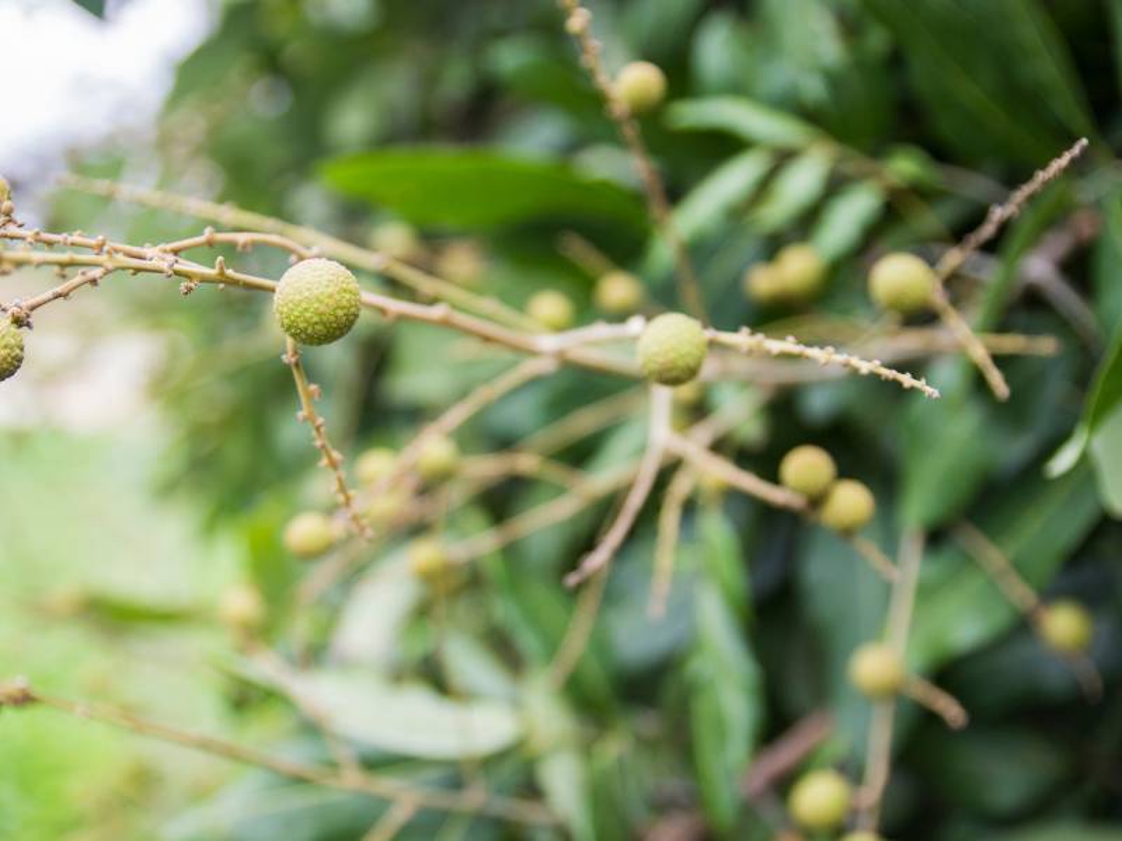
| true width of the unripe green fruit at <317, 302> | 1.5 centimeters. |
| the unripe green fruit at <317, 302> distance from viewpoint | 29.8 centimeters. |
